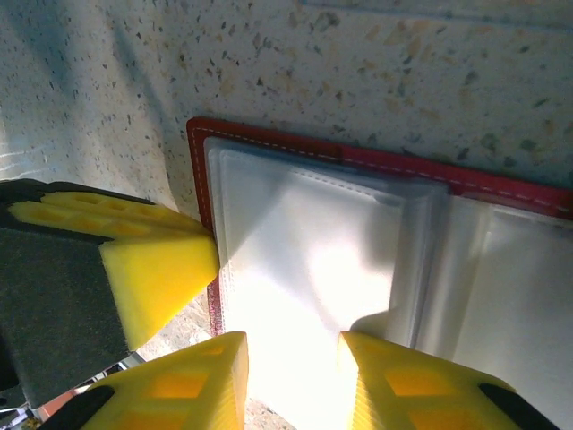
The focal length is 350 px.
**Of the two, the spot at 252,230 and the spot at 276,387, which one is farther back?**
The spot at 276,387.

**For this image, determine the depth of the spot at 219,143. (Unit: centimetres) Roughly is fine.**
11 cm.

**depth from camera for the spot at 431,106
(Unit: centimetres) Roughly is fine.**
7 cm.

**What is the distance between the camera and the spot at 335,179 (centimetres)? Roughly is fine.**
8 cm.

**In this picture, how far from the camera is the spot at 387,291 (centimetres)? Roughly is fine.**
8 cm.

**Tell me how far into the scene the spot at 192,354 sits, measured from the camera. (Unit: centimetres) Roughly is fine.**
8 cm.

